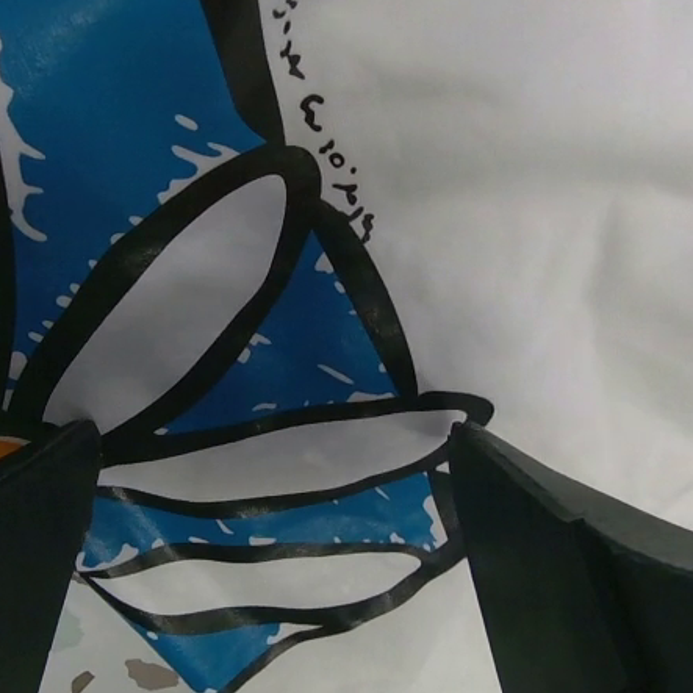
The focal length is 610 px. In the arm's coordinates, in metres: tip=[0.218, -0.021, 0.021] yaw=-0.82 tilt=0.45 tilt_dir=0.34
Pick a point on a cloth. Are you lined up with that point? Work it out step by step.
Cloth: pixel (548, 141)
Going straight down, the gripper lands at: (265, 411)
Offset right in the picture ≈ 0.068 m
Offset up in the picture ≈ 0.067 m
Picture right, in the arm's axes = (cos(yaw), sin(yaw)) = (cos(-0.82), sin(-0.82)) = (0.682, -0.731)
Picture up, in the arm's axes = (-sin(yaw), cos(yaw)) = (0.731, 0.682)
Move = offset right × picture right + offset up × picture up = 0.068 × (0.682, -0.731) + 0.067 × (0.731, 0.682) = (0.095, -0.004) m
New position = tip + move = (0.218, -0.021) + (0.095, -0.004) = (0.313, -0.025) m
Distance to move = √(0.095² + (-0.004)²) = 0.095 m
Lined up (within 0.02 m)? 0.095 ≥ 0.02, so no
